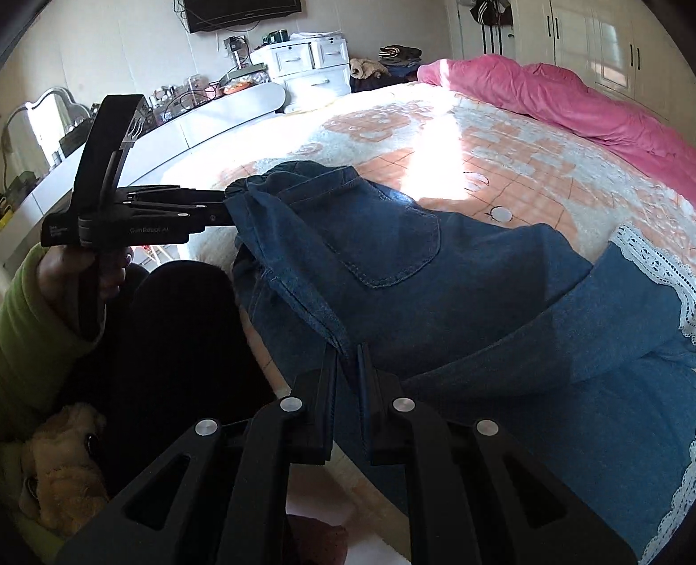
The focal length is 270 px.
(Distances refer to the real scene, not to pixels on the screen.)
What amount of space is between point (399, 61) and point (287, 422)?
2604mm

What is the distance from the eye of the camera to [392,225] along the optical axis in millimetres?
187

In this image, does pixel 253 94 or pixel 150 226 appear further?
pixel 253 94

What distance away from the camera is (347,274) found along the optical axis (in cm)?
15.2

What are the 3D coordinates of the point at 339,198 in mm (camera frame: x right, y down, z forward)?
(-6, -66, 207)

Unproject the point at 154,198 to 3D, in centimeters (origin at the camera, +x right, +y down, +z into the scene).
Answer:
(-16.4, -7.2, 18.2)

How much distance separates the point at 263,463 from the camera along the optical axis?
0.164 feet

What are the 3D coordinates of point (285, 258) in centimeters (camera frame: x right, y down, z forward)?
(-3.4, -1.3, 14.7)

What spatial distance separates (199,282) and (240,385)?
0.109 metres

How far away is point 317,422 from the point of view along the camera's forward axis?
0.228 ft

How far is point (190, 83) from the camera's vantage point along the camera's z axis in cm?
108.0

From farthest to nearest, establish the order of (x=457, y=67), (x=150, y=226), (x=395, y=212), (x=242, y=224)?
(x=457, y=67) > (x=395, y=212) > (x=242, y=224) > (x=150, y=226)

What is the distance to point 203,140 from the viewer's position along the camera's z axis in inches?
42.89

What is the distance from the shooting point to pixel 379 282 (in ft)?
0.500

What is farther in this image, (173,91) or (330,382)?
(173,91)

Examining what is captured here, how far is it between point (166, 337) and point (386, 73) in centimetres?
222.9

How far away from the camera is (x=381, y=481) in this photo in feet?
0.369

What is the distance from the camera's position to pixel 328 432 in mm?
67

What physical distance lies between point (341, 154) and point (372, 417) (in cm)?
40.9

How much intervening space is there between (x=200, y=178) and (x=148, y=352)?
0.406 m

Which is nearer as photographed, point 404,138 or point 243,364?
point 243,364

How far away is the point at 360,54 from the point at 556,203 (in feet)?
7.664

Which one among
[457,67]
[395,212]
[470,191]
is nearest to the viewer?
[395,212]
